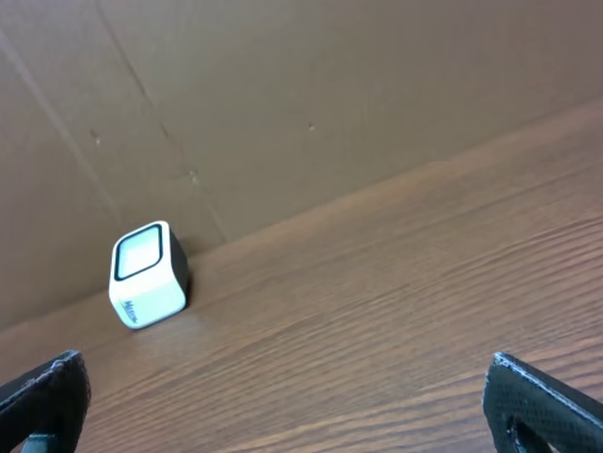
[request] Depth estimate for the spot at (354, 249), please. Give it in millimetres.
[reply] 492 millimetres
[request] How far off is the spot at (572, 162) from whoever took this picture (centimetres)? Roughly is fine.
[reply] 47 centimetres
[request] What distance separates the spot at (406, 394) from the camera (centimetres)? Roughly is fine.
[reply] 30 centimetres
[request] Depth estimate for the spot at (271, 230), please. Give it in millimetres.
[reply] 631 millimetres
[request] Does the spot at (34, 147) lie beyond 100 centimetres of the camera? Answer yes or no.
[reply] no
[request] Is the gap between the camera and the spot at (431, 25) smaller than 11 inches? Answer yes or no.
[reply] no
